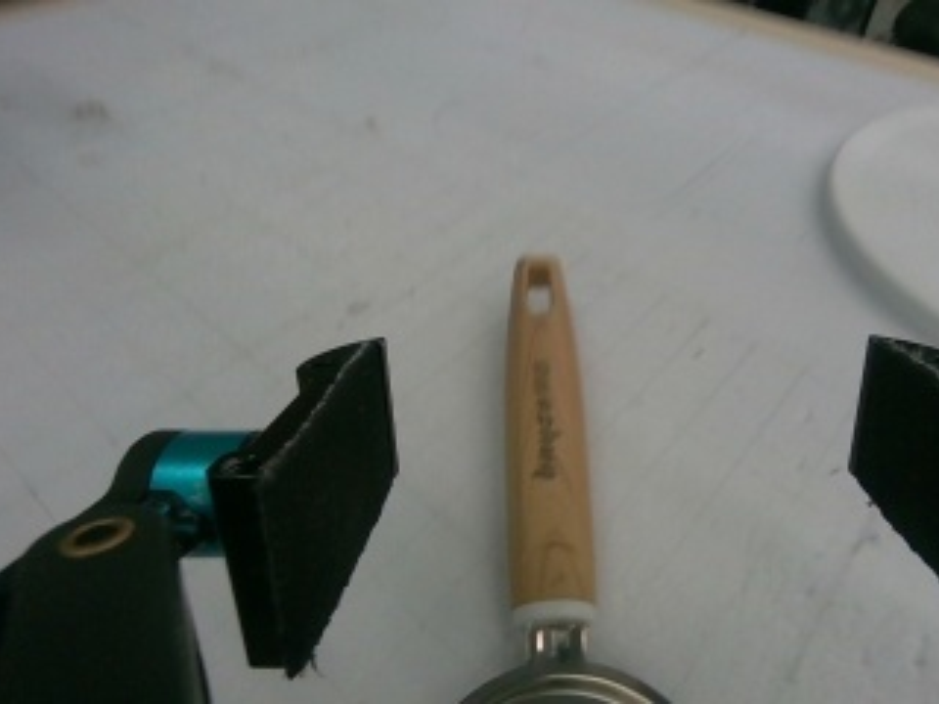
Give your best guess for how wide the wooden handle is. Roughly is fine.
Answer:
approximately 2 cm
